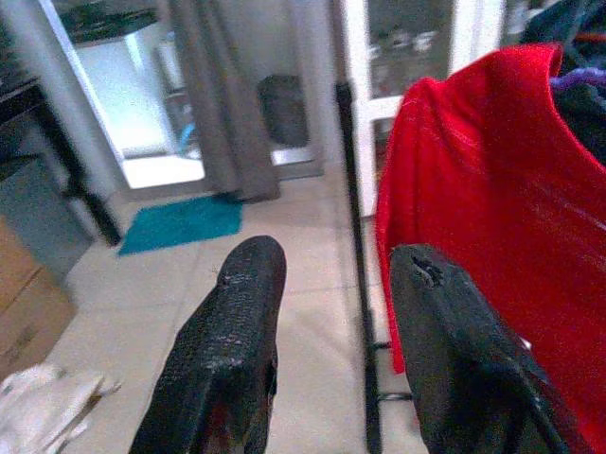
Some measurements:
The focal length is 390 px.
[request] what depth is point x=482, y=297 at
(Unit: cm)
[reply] 7
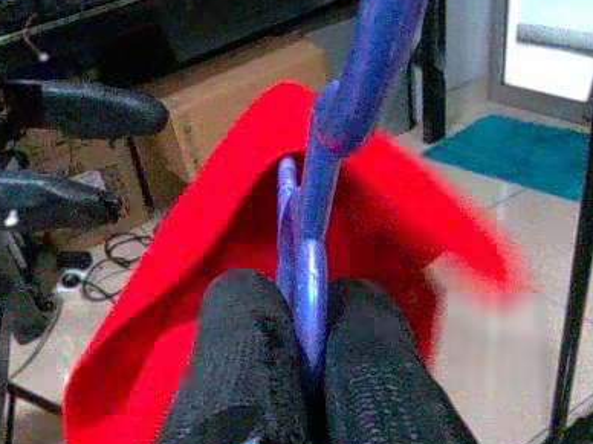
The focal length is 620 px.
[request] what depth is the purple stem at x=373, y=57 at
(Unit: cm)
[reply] 6
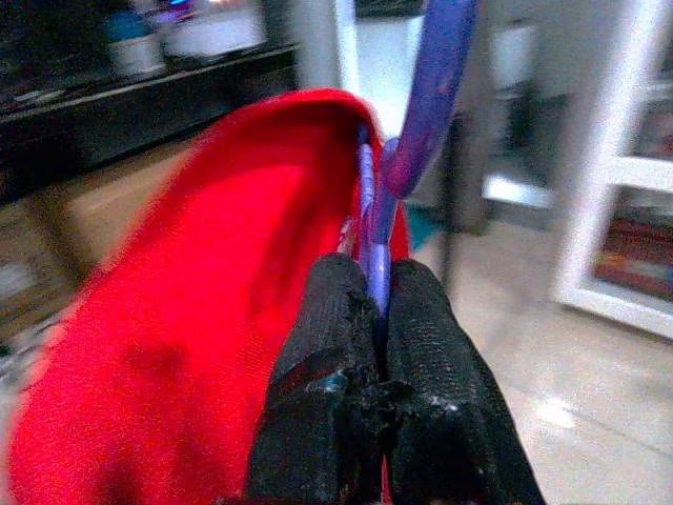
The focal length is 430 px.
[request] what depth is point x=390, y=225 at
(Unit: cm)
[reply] 9
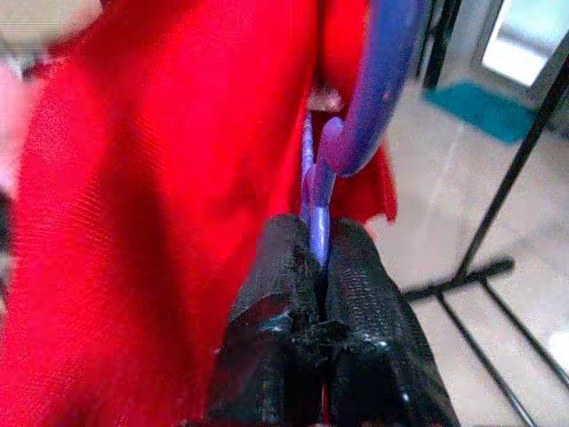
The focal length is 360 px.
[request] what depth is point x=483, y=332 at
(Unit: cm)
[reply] 87
